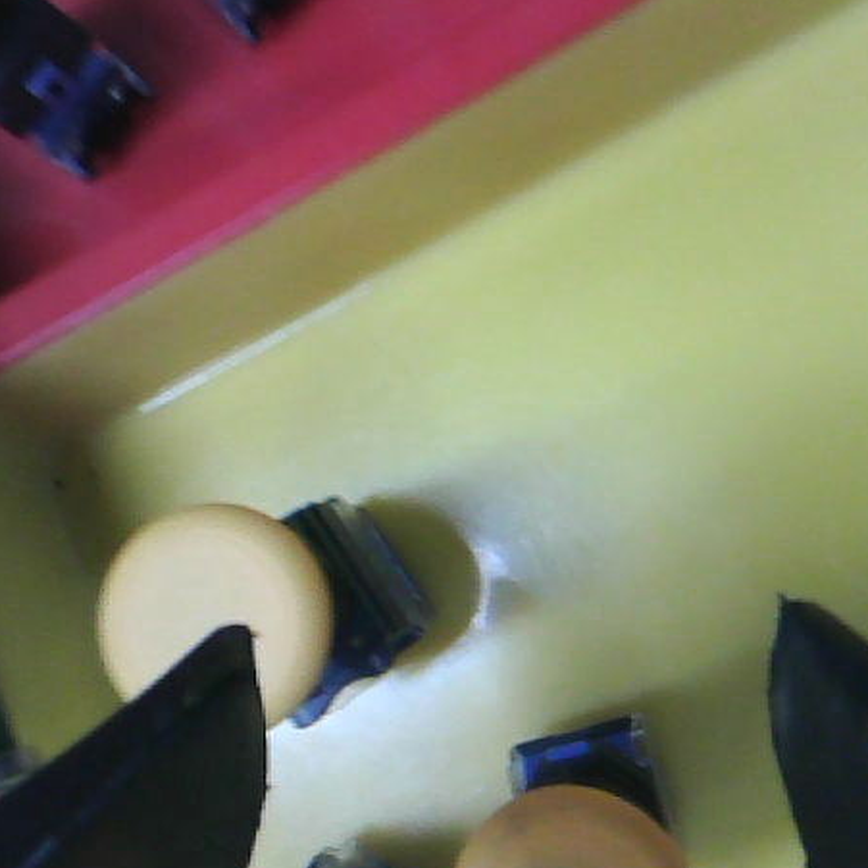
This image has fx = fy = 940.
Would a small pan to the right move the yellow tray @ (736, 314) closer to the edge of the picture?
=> no
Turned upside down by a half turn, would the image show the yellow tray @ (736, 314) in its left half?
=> yes
